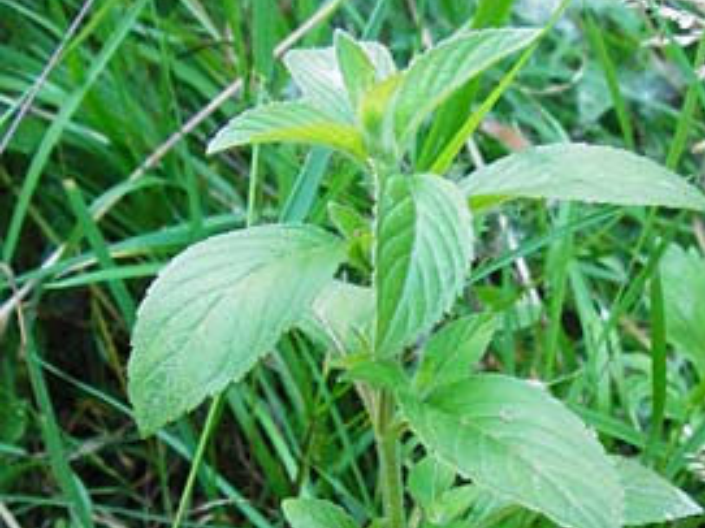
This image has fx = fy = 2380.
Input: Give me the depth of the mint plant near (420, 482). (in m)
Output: ~0.455 metres
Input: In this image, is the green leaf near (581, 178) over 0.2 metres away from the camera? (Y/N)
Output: Y
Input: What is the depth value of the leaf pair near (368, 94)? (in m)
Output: ~0.413 metres
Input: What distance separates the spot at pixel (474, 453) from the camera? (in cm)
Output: ~40.1 centimetres
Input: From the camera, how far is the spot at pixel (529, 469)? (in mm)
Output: ~397 millimetres
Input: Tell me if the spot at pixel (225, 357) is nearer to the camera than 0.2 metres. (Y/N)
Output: N
